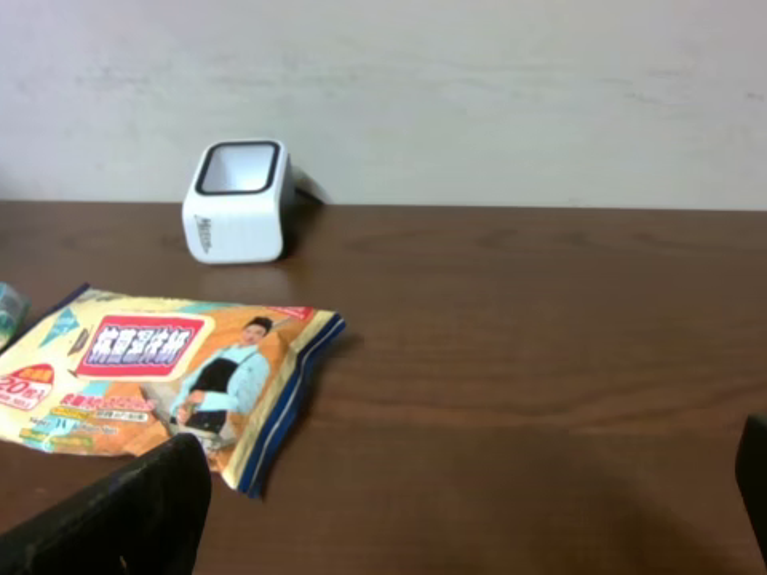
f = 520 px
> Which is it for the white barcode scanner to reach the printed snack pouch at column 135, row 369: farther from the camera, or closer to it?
closer
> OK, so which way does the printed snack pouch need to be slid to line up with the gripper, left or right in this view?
right
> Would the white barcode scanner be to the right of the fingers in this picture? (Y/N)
N
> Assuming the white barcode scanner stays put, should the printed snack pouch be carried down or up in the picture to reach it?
up
